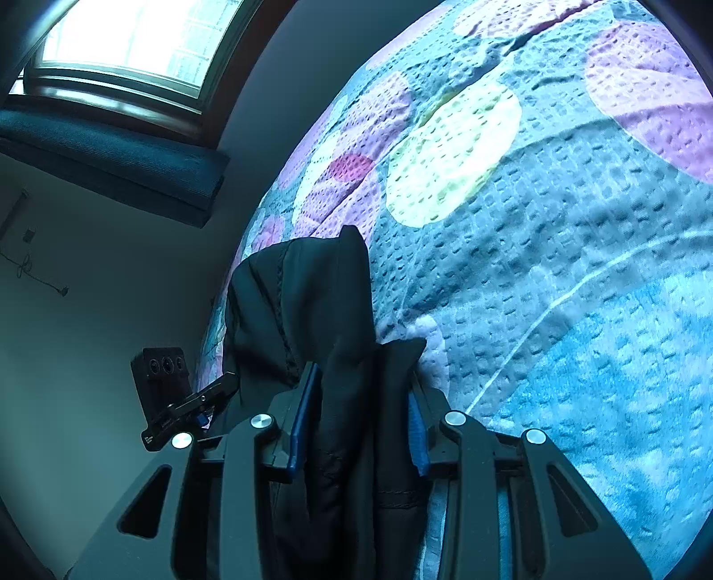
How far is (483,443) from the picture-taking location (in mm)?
61

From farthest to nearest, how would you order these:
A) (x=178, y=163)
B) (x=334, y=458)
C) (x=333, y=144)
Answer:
(x=178, y=163)
(x=333, y=144)
(x=334, y=458)

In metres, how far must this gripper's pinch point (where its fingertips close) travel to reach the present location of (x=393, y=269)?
0.057

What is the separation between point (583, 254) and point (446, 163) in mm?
85

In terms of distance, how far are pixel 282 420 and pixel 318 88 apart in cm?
66.9

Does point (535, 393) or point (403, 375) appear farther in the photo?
point (403, 375)

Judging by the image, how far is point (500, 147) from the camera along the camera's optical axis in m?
0.095

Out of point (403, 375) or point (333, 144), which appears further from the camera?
point (333, 144)

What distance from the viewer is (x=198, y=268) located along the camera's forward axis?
1.260m

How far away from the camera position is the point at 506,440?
0.065 m

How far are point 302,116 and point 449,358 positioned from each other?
68.5cm

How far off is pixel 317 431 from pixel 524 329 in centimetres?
8.4

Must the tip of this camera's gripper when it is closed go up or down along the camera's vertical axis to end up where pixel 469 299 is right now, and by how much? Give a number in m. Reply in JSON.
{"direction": "up", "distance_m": 0.037}

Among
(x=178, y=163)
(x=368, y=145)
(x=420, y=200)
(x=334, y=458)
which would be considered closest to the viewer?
(x=334, y=458)

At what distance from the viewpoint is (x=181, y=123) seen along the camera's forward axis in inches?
21.72

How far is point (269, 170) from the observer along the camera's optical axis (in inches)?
28.29

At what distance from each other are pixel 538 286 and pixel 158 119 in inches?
37.28

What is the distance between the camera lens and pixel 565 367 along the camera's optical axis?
0.063 m

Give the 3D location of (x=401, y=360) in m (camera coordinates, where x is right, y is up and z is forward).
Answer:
(0.016, -0.024, 0.106)

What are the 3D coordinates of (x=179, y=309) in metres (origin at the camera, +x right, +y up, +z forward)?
(-0.936, -0.045, 1.196)

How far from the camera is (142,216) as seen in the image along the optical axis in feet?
2.889

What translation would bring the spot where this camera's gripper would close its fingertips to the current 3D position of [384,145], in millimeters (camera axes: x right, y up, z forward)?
(16, 150, 47)

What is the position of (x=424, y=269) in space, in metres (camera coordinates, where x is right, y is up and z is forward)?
(0.029, 0.014, 0.122)

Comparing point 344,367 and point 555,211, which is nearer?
point 555,211

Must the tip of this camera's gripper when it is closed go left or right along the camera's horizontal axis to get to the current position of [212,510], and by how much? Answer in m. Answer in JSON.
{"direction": "left", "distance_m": 0.041}

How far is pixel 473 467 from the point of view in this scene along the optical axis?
2.12 inches

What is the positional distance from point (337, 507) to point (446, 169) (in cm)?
16.1
